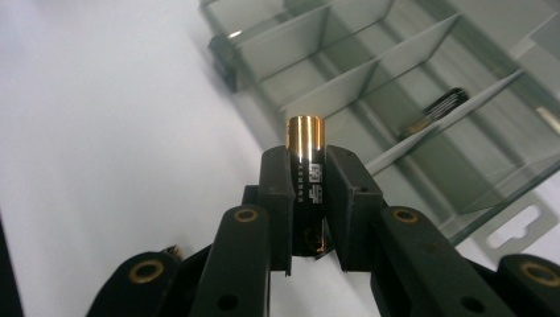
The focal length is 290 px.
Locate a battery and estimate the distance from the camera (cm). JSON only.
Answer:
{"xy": [304, 173], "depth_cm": 9.8}

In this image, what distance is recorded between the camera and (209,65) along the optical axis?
209mm

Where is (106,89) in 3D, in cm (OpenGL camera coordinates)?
(-12.2, 4.9, -20.2)

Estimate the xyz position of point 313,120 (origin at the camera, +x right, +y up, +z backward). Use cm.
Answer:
(1.2, 1.3, -10.1)

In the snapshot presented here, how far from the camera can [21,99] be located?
199 mm

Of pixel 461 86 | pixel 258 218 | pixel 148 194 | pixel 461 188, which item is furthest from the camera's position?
pixel 461 86

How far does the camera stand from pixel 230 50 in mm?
167

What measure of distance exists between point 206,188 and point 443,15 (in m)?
0.186

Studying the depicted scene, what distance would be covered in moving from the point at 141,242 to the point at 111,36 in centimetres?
15.9

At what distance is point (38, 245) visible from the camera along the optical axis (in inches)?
6.51

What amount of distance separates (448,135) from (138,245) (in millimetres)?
204

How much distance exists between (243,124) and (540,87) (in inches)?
6.68

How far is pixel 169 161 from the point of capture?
0.183 m

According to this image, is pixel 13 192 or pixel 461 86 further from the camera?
pixel 461 86

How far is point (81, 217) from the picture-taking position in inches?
6.73

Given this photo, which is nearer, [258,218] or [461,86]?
[258,218]

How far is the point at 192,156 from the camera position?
184 millimetres

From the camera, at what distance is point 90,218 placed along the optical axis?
0.171 metres
